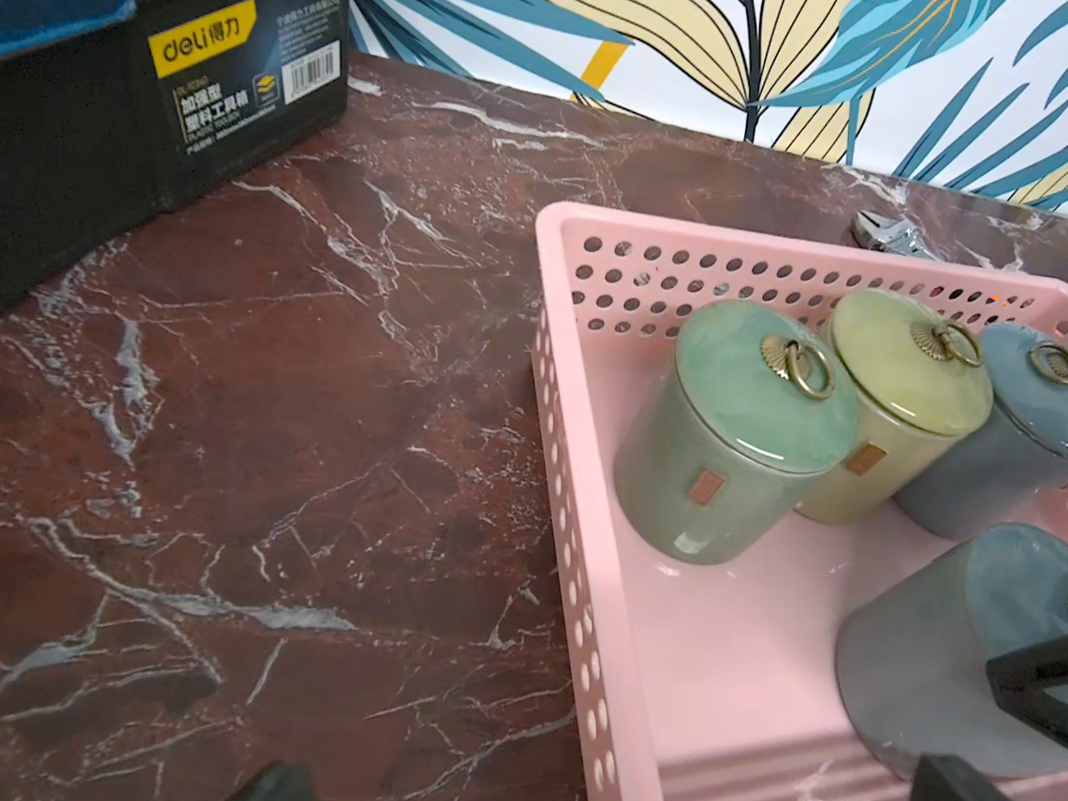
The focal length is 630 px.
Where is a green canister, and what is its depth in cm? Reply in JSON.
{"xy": [747, 424], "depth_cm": 22.8}
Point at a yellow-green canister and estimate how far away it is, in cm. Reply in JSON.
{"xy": [909, 357], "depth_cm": 27.2}
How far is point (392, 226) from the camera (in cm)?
34.9
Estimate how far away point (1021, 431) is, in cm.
29.1
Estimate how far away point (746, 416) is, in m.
0.23
